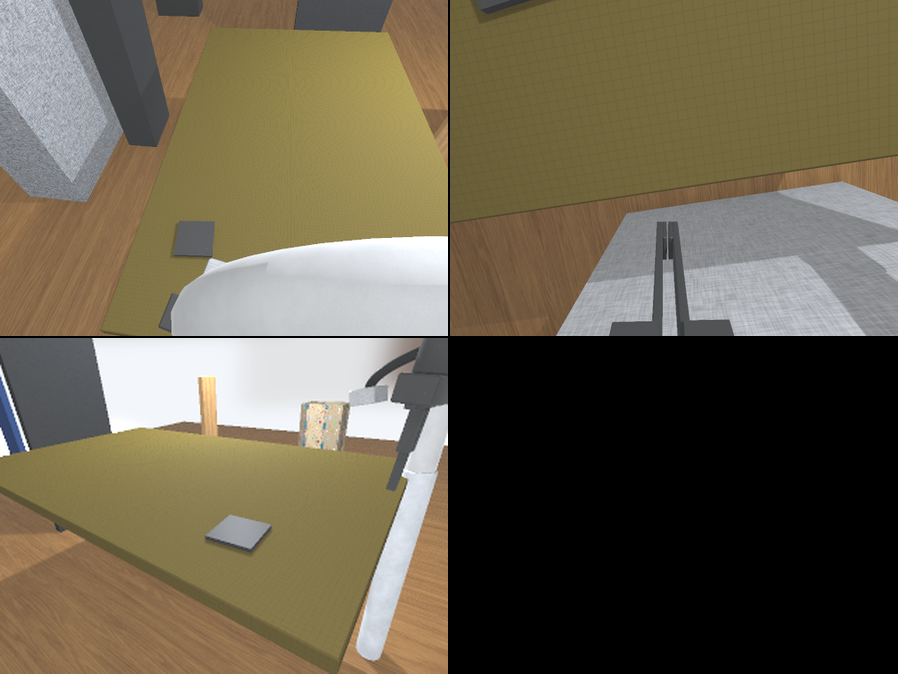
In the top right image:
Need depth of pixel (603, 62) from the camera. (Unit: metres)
0.219 metres.
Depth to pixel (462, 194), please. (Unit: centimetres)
24.5 centimetres.
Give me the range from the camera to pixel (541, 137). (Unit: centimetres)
23.3 centimetres.
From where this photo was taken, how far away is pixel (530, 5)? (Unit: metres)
0.211 metres.
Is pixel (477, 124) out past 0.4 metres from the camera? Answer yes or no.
No.
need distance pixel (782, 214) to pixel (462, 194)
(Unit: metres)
0.781 metres.
